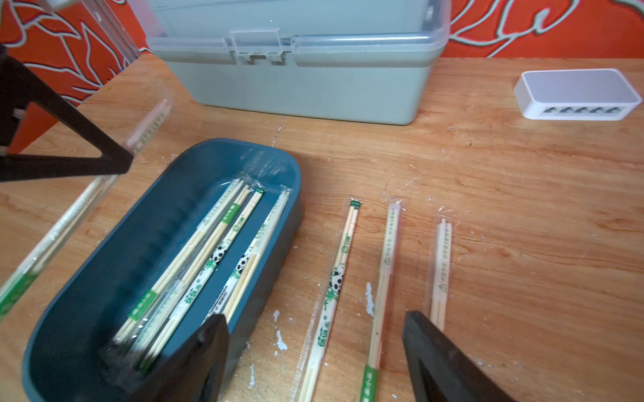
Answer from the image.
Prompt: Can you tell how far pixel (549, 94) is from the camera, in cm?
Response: 28.6 centimetres.

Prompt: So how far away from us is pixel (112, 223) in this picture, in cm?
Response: 32.2 centimetres.

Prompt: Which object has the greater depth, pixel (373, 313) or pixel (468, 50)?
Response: Pixel (468, 50).

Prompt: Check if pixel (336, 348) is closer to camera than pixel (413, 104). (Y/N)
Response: Y.

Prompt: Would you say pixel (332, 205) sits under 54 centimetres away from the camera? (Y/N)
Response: Y.

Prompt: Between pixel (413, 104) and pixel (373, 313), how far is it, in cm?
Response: 23.9 centimetres.

